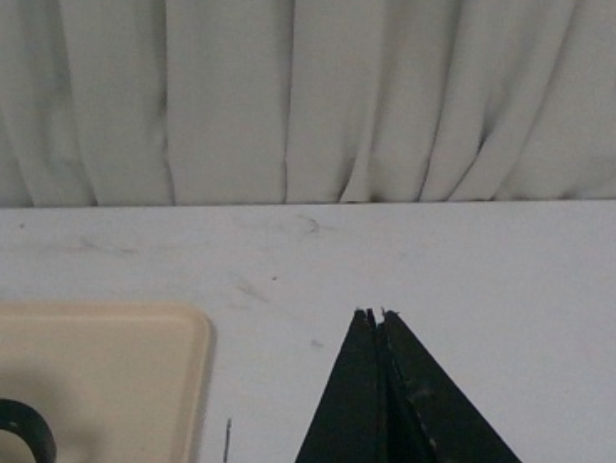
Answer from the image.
Give the depth of the point at (365, 54) relative to the camera.
50.3 cm

how far is it the point at (160, 334) to the point at (356, 146)
22.4 cm

Identify the one closer to the camera: the point at (99, 128) or the point at (156, 413).
the point at (156, 413)

Give the depth of the plate seen at (136, 410) relative to the camera.
42.3 cm

Which one is less deep in the scene, the point at (356, 146) or the point at (160, 334)?
the point at (160, 334)

Does the point at (67, 230) or the point at (482, 27) sit farther from the camera?
the point at (67, 230)

